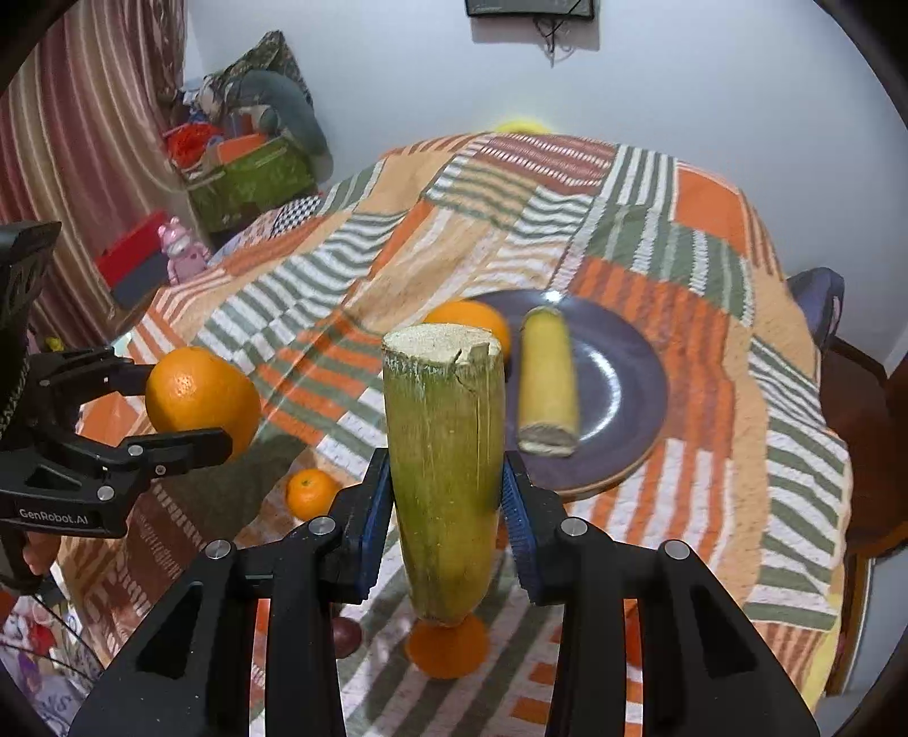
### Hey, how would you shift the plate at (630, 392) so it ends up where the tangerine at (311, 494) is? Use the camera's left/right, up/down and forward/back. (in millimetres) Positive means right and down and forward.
-202, 56, -32

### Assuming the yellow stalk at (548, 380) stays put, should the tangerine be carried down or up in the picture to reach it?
up

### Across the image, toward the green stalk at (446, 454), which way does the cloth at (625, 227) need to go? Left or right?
left

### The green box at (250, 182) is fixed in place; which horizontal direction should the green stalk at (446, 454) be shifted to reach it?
left

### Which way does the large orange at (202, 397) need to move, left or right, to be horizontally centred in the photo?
right

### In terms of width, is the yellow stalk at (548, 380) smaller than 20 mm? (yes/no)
No.

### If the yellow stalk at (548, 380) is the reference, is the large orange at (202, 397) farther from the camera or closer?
closer

